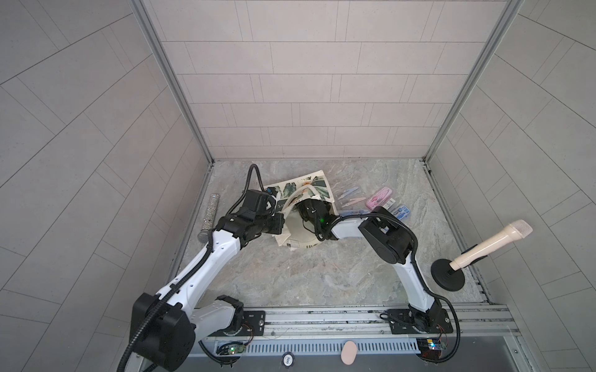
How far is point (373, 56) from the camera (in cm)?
86.0
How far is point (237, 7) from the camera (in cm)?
74.1
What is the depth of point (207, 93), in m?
0.968
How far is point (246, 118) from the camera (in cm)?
106.7
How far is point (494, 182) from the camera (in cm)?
82.1
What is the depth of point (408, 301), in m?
0.659
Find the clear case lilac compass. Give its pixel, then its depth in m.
(345, 192), 1.065 m
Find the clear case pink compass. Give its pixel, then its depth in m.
(352, 201), 1.034 m
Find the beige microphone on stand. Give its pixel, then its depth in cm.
(521, 229), 60.9 cm
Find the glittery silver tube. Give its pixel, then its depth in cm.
(212, 207), 97.2 cm
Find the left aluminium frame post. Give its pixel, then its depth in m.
(140, 8), 0.722 m
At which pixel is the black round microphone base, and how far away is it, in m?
(443, 275), 0.810 m
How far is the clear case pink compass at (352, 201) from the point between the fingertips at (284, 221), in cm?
36.3
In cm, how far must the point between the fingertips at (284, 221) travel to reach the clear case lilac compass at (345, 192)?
37.2
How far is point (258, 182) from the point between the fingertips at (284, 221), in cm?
18.4
